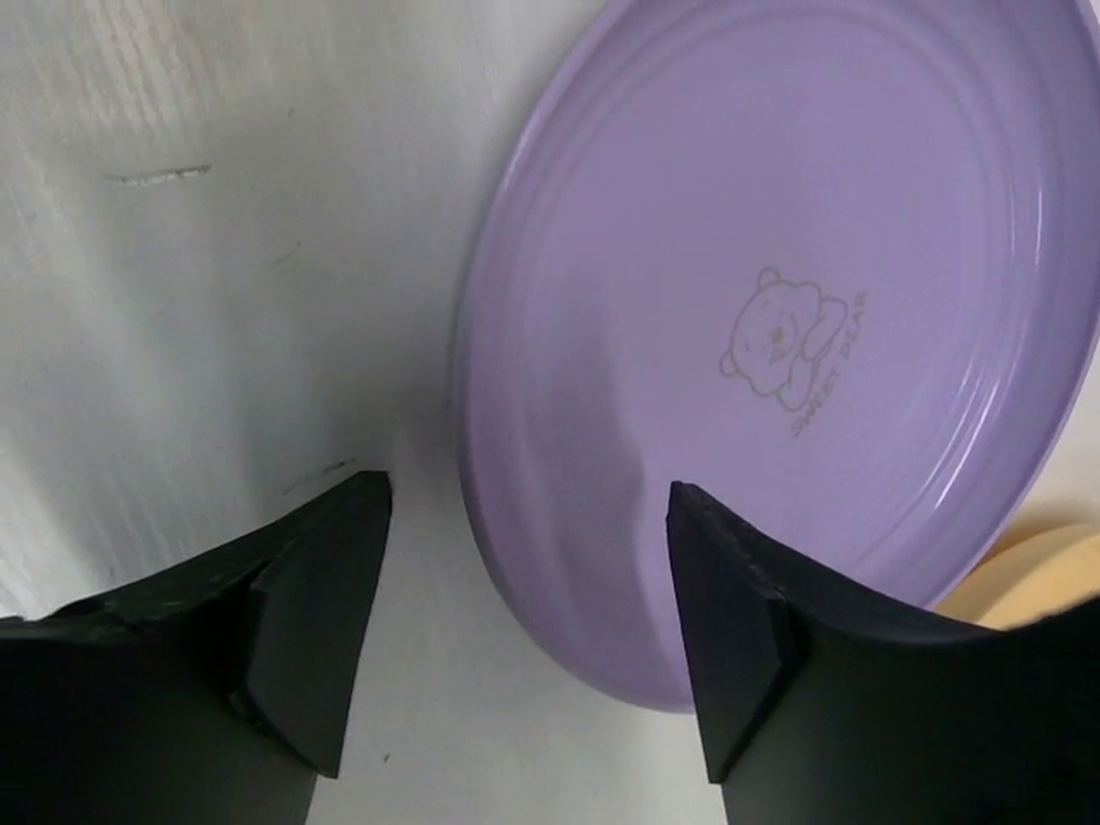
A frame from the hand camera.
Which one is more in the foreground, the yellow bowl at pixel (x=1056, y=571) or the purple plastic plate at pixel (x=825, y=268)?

Of the yellow bowl at pixel (x=1056, y=571) and the purple plastic plate at pixel (x=825, y=268), the lower depth value goes to the purple plastic plate.

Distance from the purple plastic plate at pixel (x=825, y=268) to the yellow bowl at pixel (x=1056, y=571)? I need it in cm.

The yellow bowl at pixel (x=1056, y=571) and the purple plastic plate at pixel (x=825, y=268) sit about 18.6 centimetres from each other.

